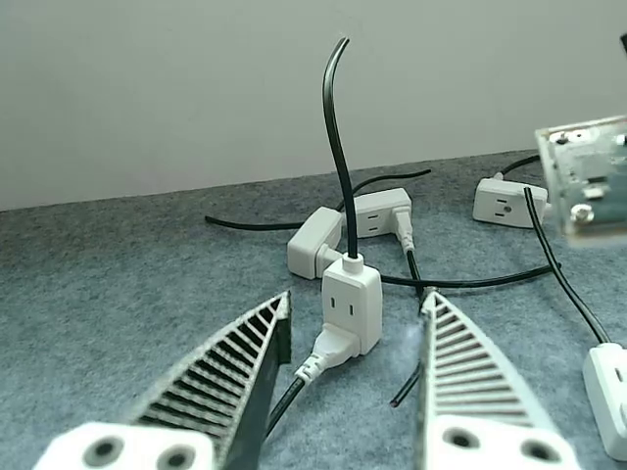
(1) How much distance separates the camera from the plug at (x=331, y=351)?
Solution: 237 mm
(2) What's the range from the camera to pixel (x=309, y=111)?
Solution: 422 mm
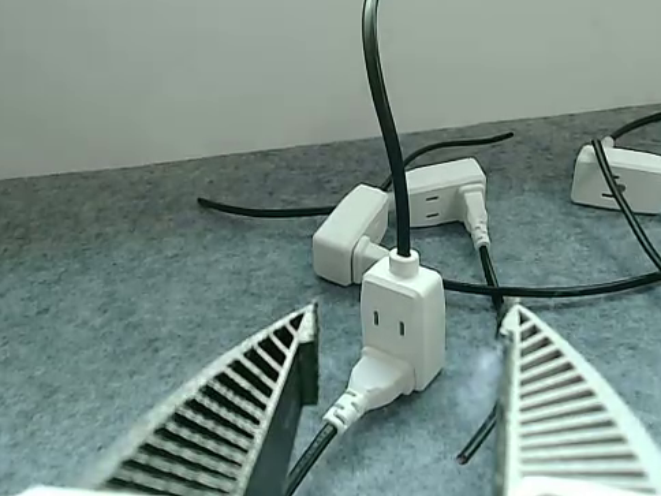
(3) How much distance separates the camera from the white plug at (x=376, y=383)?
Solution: 239 mm
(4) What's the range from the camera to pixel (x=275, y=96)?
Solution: 434 mm
